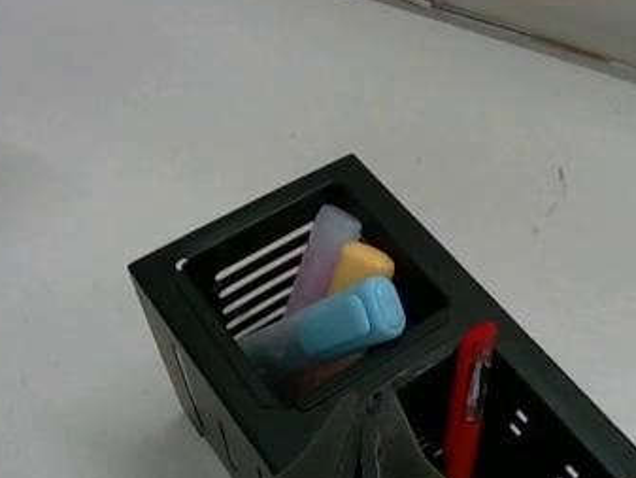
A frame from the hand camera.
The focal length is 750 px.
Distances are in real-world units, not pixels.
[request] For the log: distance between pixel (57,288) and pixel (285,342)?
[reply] 20.1 cm
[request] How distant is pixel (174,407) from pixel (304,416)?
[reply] 16.3 cm
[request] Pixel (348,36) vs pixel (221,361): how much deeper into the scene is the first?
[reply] 31.6 cm
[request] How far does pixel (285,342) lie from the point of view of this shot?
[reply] 29.4 cm
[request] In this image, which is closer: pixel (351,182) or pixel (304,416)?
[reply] pixel (304,416)
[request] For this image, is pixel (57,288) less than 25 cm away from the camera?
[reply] no
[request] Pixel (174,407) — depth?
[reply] 39.6 cm
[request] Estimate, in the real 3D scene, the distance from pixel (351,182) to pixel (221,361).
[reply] 9.7 cm
